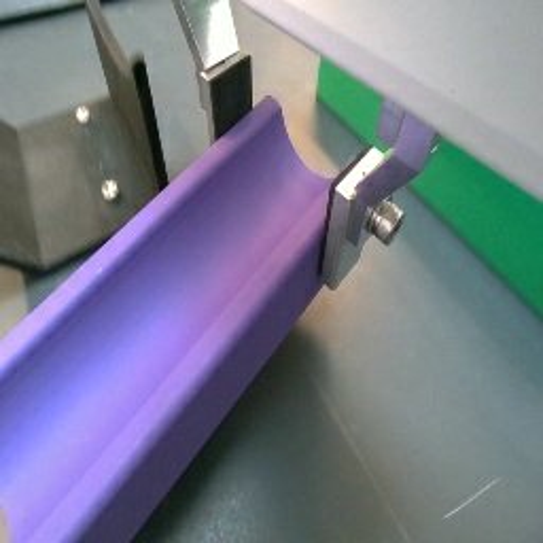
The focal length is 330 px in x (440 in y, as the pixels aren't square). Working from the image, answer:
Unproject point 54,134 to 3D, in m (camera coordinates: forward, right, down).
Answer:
(0.240, -0.155, -0.075)

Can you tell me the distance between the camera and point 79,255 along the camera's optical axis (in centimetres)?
19.0

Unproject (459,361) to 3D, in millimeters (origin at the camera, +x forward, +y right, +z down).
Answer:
(164, 97, 34)

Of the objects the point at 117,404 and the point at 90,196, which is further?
the point at 90,196

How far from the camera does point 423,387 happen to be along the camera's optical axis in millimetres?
157

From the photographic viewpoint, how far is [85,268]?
0.125 m

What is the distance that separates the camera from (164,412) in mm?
101

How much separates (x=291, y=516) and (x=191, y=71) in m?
0.284

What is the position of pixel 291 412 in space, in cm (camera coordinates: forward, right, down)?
(15.1, 1.2, 4.8)

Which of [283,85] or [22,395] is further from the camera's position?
[283,85]

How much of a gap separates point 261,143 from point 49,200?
14.1 centimetres

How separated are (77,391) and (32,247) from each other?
10.3 cm

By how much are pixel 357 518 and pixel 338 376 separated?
0.151 ft

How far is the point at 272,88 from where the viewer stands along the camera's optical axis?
0.950 feet

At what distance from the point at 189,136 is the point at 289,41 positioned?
15.2 cm

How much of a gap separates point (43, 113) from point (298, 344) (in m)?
0.254

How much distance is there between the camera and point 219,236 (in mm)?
147

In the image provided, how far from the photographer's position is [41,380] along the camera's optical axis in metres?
0.114

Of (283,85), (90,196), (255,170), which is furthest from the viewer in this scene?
(283,85)

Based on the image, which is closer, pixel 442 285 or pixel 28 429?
pixel 28 429

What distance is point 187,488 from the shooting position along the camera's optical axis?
135 millimetres

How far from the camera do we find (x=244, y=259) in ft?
0.477

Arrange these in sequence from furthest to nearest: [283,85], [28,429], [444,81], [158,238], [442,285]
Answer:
[283,85], [442,285], [158,238], [28,429], [444,81]
